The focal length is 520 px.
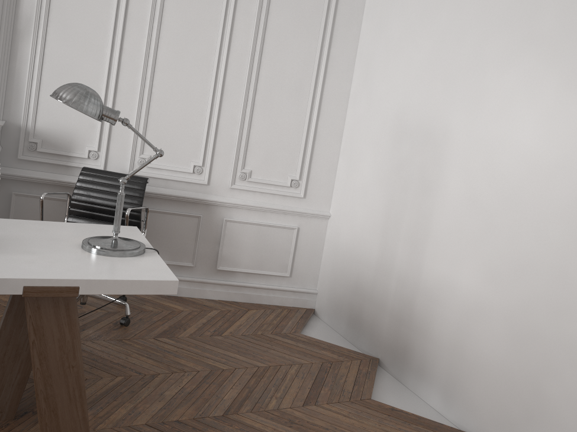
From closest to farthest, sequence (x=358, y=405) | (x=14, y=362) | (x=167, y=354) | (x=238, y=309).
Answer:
1. (x=14, y=362)
2. (x=358, y=405)
3. (x=167, y=354)
4. (x=238, y=309)

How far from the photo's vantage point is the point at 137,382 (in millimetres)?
2751

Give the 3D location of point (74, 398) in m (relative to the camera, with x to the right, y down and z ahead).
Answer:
(-0.82, 0.70, 2.07)

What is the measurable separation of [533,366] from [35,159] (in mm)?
3384

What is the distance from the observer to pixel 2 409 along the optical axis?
227 centimetres

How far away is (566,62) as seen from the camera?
2.42 m

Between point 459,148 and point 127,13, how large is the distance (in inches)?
97.6

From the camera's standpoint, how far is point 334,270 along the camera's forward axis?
161 inches

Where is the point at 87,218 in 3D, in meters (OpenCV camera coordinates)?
(-1.36, 0.01, 3.57)

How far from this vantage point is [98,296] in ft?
11.3

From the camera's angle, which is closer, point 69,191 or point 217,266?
point 69,191

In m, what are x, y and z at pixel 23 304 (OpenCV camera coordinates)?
(-1.09, 0.36, 2.21)

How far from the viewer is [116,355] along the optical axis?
3000 mm

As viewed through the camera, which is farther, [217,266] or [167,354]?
[217,266]

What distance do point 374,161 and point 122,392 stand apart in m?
2.18

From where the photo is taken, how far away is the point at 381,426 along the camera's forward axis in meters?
2.72

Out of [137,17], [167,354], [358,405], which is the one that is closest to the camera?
[358,405]

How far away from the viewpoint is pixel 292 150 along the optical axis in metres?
4.07

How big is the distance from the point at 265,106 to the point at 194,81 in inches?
22.0

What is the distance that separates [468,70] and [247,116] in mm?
1679

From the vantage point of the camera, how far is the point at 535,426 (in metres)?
2.50

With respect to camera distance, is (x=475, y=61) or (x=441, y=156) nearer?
(x=475, y=61)

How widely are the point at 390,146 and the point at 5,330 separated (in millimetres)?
2500
